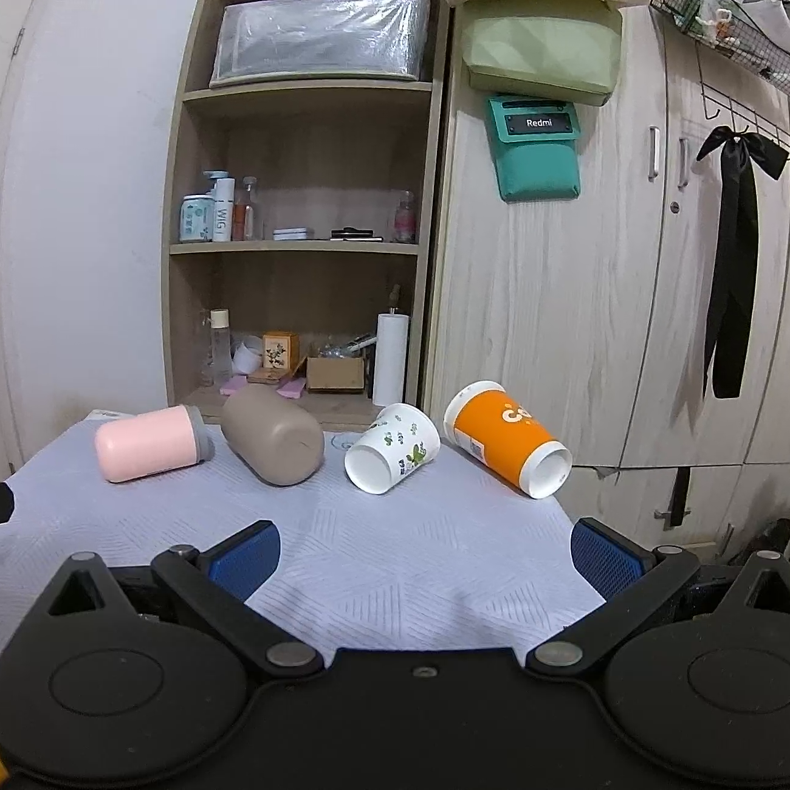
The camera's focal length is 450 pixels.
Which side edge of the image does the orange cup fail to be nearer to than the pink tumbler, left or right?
left

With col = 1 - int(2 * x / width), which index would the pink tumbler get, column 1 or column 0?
column 1

